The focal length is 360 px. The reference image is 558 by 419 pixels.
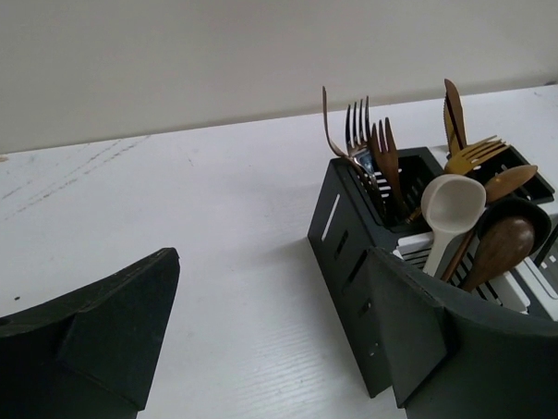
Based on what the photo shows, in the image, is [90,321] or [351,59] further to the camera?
[351,59]

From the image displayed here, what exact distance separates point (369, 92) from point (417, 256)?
0.382 m

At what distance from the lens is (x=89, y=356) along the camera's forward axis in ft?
0.272

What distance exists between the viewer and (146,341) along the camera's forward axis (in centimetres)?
11.5

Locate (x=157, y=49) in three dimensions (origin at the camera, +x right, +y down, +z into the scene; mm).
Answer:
(-144, -189, 431)

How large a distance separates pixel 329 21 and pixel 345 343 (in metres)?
0.401

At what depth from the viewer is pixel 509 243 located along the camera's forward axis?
0.864 ft

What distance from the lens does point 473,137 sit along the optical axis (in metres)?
0.598

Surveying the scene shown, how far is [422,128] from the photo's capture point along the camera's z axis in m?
0.596

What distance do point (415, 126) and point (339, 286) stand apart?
1.180 feet

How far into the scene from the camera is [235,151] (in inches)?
20.22

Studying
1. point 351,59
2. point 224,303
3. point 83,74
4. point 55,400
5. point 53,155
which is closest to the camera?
point 55,400

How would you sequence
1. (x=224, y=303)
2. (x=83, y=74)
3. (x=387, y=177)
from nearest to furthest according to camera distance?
(x=387, y=177), (x=224, y=303), (x=83, y=74)

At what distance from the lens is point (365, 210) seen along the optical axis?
303 mm

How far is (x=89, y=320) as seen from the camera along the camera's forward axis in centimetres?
8.3

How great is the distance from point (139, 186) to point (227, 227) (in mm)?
127

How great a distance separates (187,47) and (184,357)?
351 mm

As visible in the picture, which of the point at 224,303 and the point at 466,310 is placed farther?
the point at 224,303

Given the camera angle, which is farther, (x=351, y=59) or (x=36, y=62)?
(x=351, y=59)

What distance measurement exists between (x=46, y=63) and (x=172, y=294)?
1.269 ft

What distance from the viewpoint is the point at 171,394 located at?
31.7 centimetres

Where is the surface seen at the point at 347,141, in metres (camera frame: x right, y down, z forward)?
(0.062, -0.060, 0.325)

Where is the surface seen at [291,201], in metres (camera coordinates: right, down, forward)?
(0.016, -0.011, 0.468)
